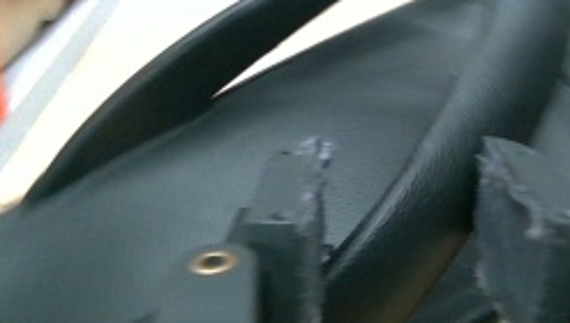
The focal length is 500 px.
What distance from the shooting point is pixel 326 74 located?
0.179 meters

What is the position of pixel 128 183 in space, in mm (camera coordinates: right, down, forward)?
(-54, 8, 187)

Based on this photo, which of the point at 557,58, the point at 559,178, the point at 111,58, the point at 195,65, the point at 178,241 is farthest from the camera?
the point at 111,58

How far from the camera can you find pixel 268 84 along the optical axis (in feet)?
0.611

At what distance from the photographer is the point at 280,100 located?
18.0 centimetres

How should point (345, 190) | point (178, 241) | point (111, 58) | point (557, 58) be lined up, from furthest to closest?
point (111, 58) > point (178, 241) > point (345, 190) > point (557, 58)

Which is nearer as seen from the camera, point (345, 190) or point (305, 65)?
point (345, 190)

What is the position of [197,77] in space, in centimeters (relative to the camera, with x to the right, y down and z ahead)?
(-3.1, -3.0, 18.7)

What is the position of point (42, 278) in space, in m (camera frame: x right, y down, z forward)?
(-0.075, 0.037, 0.171)

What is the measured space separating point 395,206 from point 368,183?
50mm

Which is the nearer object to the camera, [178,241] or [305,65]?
[178,241]

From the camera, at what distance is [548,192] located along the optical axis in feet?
0.227

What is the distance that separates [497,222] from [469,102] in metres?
0.025

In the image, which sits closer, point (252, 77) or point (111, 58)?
point (252, 77)

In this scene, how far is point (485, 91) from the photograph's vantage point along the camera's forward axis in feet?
0.306

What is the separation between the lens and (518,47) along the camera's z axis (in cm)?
9.6

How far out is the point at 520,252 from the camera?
0.234ft

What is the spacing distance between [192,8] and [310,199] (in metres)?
0.179

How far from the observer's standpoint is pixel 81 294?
0.162m

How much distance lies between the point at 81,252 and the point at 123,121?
0.048 meters

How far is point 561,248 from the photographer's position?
0.062 metres

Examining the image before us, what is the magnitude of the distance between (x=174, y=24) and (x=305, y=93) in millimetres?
85

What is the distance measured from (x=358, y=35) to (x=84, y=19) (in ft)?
0.400
